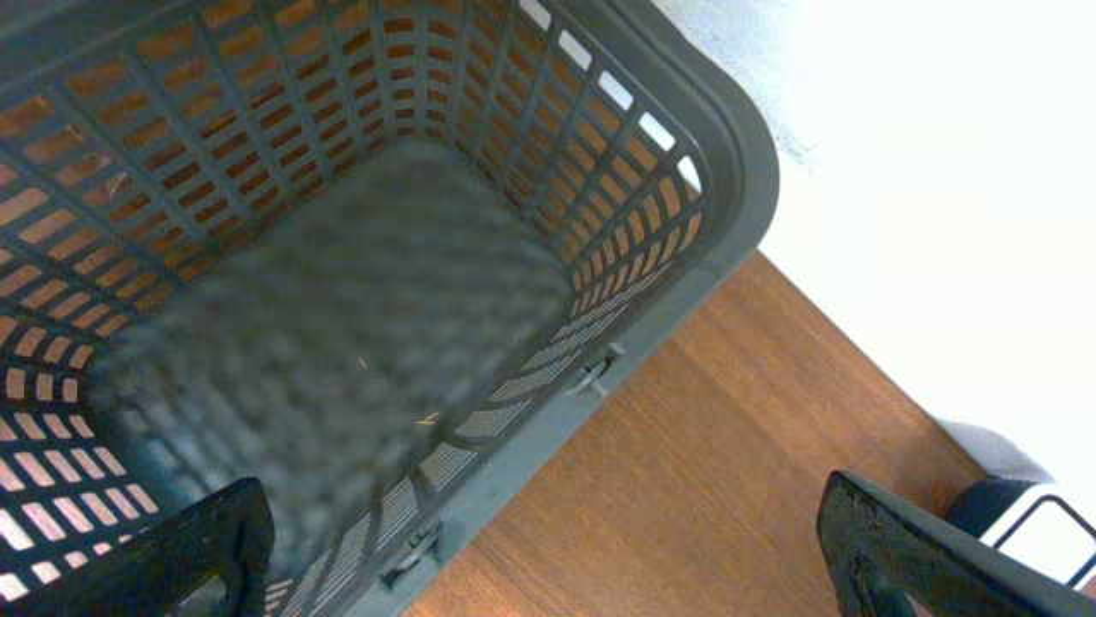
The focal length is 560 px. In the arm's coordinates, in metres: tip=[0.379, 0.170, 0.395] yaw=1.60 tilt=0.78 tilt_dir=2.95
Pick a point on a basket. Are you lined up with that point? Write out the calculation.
Basket: at (192, 108)
Going straight down, the gripper lands at: (476, 491)
Gap right in the picture ≈ -0.169 m
Gap up in the picture ≈ 0.210 m
Picture right, in the arm's axes = (cos(yaw), sin(yaw)) = (cos(1.60), sin(1.60)) = (-0.029, 1.000)
Picture up, in the arm's axes = (-sin(yaw), cos(yaw)) = (-1.000, -0.029)
Move = gap right × picture right + gap up × picture up = -0.169 × (-0.029, 1.000) + 0.210 × (-1.000, -0.029) = (-0.205, -0.175) m
Target = tip + move = (0.379, 0.170) + (-0.205, -0.175) = (0.174, -0.005) m
Distance to move = √((-0.205)² + (-0.175)²) = 0.270 m
Lined up (within 0.02 m)? 0.270 ≥ 0.02, so no
